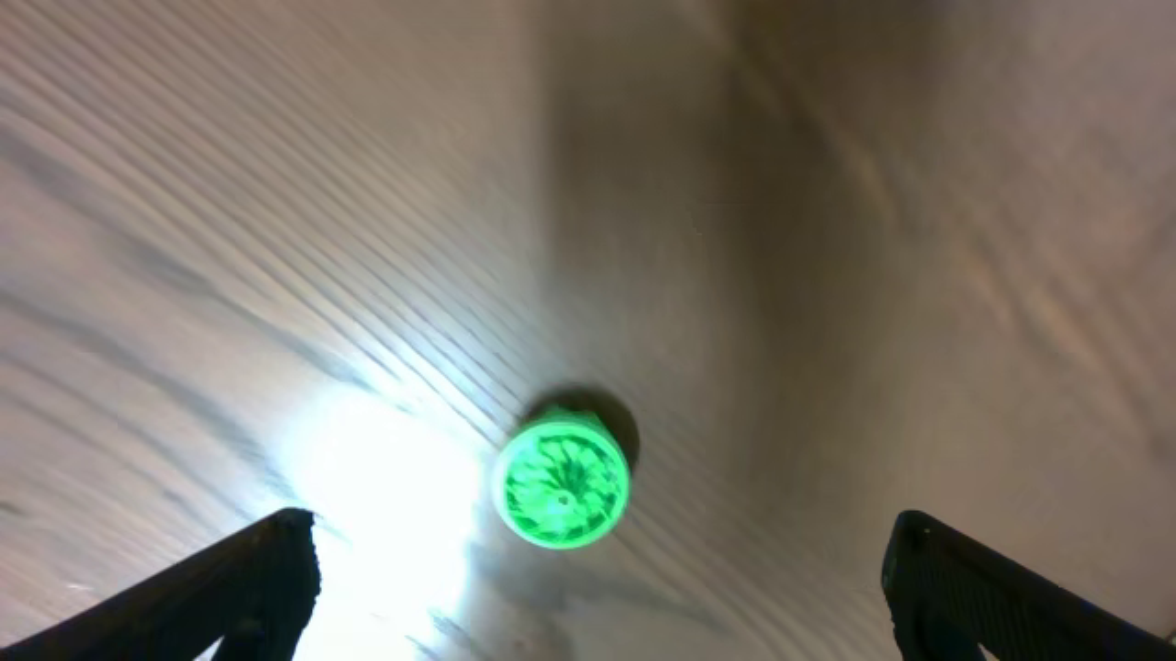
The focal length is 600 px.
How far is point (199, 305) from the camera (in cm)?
22.5
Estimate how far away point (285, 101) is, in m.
0.215
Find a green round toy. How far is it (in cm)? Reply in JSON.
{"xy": [561, 470], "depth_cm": 22.3}
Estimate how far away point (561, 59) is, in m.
0.220
